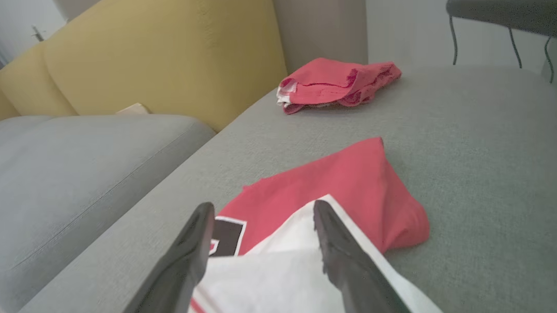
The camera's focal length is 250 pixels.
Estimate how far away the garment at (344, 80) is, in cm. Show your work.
True size: about 19.5 cm
Edge pixels: (277, 89), (401, 73)
Size in pixels = sqrt((401 - 277)^2 + (89 - 73)^2) = 125 px
Depth = focal length * true size / size in pixels = 250 * 19.5 / 125 = 39.0 cm
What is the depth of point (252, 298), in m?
0.141
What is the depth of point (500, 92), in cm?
32.3
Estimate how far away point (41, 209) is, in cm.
46.2
